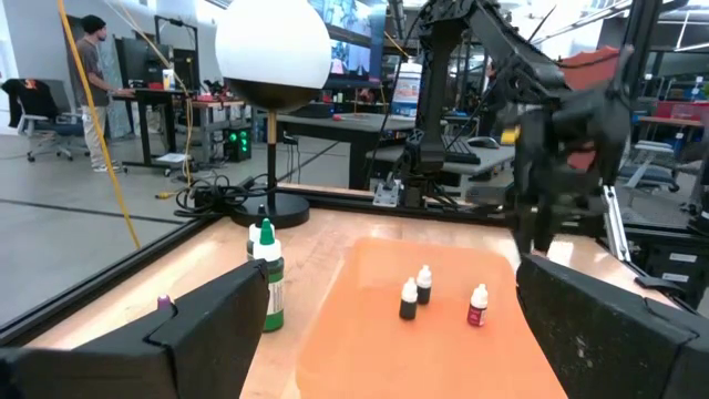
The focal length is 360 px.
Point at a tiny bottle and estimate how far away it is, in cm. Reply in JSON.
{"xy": [407, 310], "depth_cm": 40.6}
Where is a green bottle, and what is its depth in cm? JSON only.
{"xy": [267, 248], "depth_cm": 35.7}
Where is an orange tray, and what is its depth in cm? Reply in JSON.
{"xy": [374, 355], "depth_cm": 35.5}
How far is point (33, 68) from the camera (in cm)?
437.9
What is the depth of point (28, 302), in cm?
169.3
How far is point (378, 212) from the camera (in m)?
0.760
